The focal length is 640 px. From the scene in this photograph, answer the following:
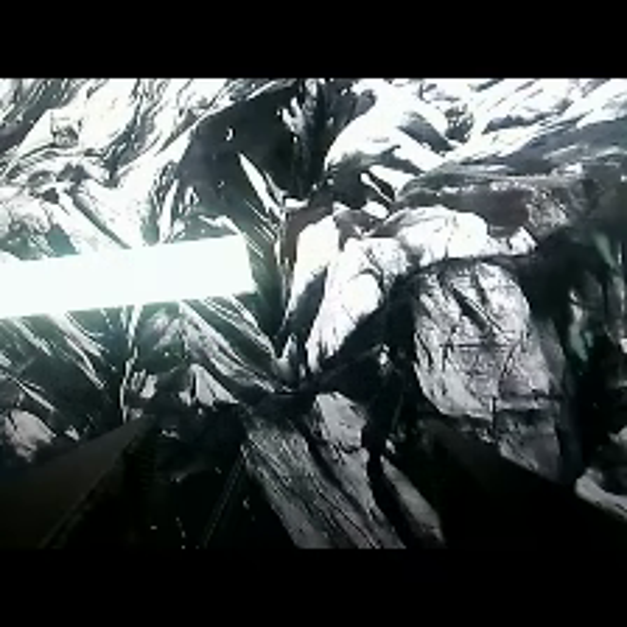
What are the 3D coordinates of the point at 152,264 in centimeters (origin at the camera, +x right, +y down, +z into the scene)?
(-6.1, -4.2, 32.1)

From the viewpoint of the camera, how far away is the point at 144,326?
1.094 feet

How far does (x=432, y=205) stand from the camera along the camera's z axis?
29.1cm

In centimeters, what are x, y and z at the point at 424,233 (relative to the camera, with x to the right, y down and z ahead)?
(6.9, -5.3, 29.6)

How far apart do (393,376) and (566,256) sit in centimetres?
9.6

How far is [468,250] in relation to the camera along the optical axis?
0.295 m

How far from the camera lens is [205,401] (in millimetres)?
343

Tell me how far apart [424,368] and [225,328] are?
101 mm

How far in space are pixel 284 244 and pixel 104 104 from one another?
10.5 centimetres

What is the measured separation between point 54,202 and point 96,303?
0.054 meters

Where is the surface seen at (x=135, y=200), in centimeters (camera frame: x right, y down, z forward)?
(-6.7, -7.2, 31.2)

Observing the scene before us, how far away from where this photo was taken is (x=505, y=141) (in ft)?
0.911

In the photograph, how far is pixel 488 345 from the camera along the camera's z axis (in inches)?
12.16

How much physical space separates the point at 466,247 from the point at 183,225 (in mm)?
134

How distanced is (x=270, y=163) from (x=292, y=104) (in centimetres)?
2.7

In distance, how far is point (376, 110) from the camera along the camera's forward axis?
0.922 feet

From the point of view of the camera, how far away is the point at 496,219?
0.289 meters

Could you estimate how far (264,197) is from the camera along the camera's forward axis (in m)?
0.302
